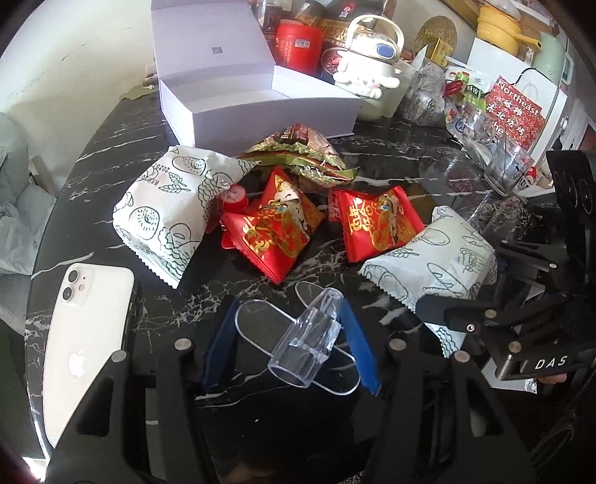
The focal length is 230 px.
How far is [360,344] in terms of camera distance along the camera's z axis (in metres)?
0.08

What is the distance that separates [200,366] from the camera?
0.07 m

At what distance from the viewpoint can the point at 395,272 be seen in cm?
12.9

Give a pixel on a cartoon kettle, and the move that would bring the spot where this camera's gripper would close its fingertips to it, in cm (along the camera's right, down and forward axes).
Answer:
(373, 67), offset (12.4, -29.3, 12.8)

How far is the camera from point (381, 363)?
0.219 feet

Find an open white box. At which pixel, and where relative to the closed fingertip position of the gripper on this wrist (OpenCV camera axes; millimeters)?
(253, 112), offset (-35, -153, 60)

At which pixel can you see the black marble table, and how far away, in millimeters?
(209,294), 131 millimeters

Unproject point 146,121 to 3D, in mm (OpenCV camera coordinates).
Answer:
(-227, -183, 271)

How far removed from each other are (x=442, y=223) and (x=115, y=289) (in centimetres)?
22.3

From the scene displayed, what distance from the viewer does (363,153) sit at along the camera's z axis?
10.60 inches

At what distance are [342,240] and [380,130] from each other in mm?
277

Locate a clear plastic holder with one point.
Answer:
(306, 343)

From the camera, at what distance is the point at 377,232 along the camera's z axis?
0.16 meters

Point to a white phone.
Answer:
(86, 343)

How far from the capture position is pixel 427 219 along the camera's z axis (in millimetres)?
207

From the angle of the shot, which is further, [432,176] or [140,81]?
[140,81]

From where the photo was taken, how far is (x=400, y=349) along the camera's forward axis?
0.227 feet

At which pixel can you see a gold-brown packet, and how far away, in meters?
(302,156), 0.169 meters

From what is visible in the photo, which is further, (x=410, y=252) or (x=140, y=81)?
(x=140, y=81)

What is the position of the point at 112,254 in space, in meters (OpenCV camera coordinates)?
(-0.134, 0.012, 0.133)

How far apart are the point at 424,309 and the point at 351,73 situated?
334mm

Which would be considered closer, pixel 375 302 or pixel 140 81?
pixel 375 302

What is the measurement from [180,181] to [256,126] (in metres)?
0.12
